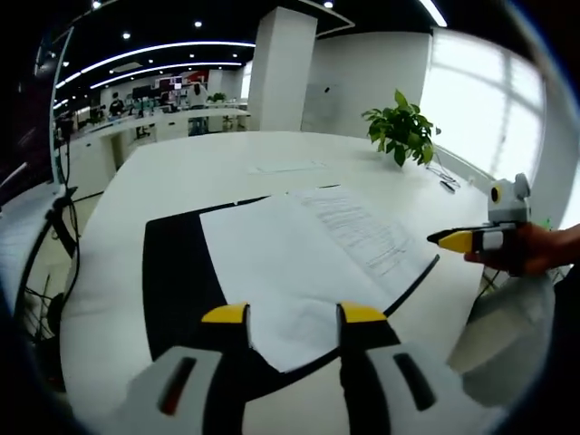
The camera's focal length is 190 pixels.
> The surface at (362, 148) and the surface at (194, 227): which one is nearer to the camera? Use a full sentence.
Of the two, the surface at (362, 148) and the surface at (194, 227), the one nearest the camera is the surface at (194, 227).
> farther from camera: the surface at (293, 279) or the surface at (420, 103)? Use a full sentence.
Of the surface at (293, 279) and the surface at (420, 103), the one with the larger depth is the surface at (420, 103).
> Along the viewing direction, how far away is the surface at (236, 281)? Answer in centimetres. Use a full sentence.
Judging by eye, the surface at (236, 281) is 22.6 centimeters from the camera.
> What's the range from the camera to the surface at (292, 63)? Answer in centimetres. Use a full sentence.
Looking through the camera, the surface at (292, 63) is about 218.9 centimeters away.
> Estimate the distance from the camera to the surface at (140, 200). Answer in centimetres. Use a full sentence.
From the viewpoint of this photo, the surface at (140, 200) is 33.8 centimeters away.
